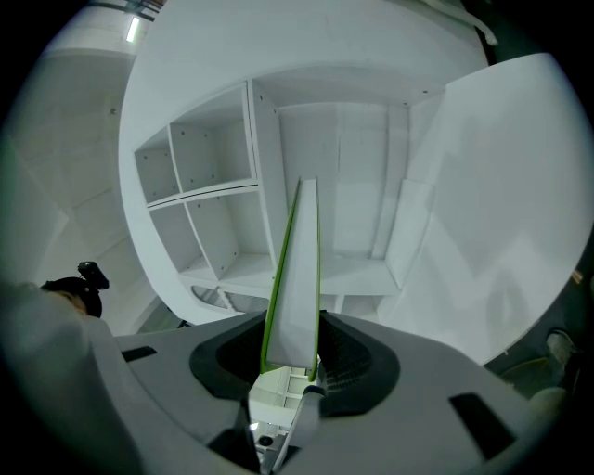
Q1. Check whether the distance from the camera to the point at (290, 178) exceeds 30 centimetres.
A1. yes

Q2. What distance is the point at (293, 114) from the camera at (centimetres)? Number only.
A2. 44.2

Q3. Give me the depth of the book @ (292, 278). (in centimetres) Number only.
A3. 10.7

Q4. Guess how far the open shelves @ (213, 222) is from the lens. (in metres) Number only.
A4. 0.580

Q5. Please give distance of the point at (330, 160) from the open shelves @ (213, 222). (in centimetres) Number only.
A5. 56.7

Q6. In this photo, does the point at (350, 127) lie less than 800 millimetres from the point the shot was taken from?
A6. yes

